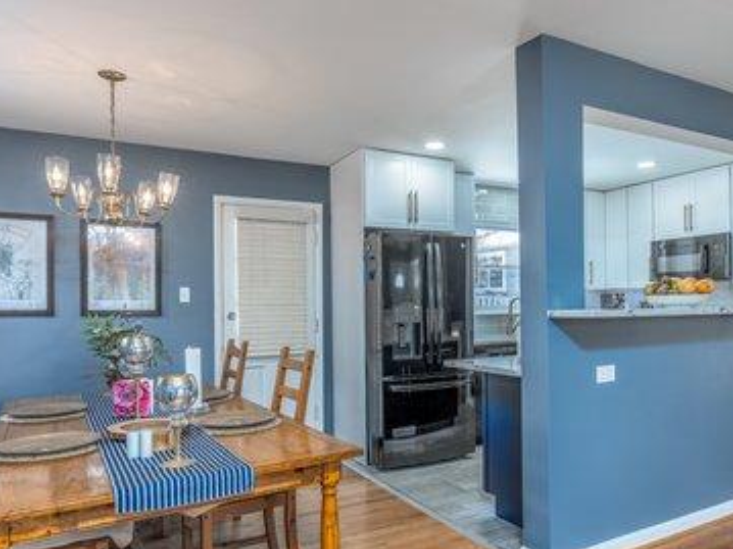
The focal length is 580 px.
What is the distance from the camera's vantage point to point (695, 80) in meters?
3.11

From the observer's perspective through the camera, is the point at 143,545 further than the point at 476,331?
No

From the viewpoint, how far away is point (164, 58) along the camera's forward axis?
2897mm

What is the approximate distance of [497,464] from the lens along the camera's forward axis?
3159 millimetres

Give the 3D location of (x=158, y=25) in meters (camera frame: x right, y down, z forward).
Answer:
(-0.88, -1.05, 2.59)

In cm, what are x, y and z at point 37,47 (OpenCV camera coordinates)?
(-149, -102, 279)

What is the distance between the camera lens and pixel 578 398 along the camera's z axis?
2620mm

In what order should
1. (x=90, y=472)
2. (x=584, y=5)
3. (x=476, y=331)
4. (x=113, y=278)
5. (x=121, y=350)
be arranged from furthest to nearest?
(x=476, y=331), (x=113, y=278), (x=121, y=350), (x=584, y=5), (x=90, y=472)

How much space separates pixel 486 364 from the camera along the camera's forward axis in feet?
10.3

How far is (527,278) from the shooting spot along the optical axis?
2683 millimetres

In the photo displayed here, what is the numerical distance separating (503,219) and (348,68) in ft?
9.90

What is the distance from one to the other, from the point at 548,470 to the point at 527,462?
0.14 metres

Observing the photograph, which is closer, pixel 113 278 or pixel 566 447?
pixel 566 447

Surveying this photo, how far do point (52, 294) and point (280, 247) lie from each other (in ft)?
5.45

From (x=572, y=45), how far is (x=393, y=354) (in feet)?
7.91

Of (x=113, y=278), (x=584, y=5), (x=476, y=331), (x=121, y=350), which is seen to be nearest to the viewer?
(x=584, y=5)

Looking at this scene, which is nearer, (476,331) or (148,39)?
(148,39)

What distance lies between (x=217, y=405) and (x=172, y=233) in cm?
192

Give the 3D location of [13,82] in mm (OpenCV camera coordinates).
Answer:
(-1840, -995, 3207)

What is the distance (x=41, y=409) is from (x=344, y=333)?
2.37m

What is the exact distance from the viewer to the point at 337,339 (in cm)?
483

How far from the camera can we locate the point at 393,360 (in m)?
4.28

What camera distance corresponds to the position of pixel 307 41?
2.73m
